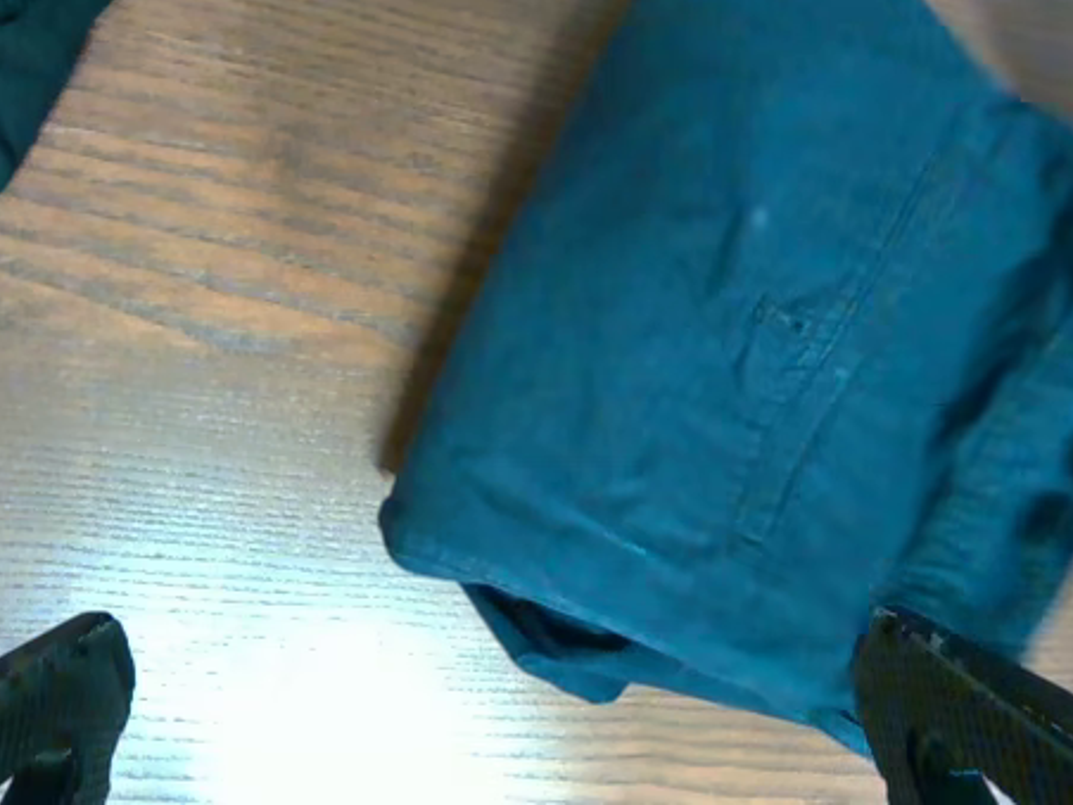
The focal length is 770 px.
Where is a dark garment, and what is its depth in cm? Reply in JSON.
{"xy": [846, 286], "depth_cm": 28.1}
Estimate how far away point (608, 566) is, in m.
0.261
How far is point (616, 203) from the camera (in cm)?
26.0
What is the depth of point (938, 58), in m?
0.281
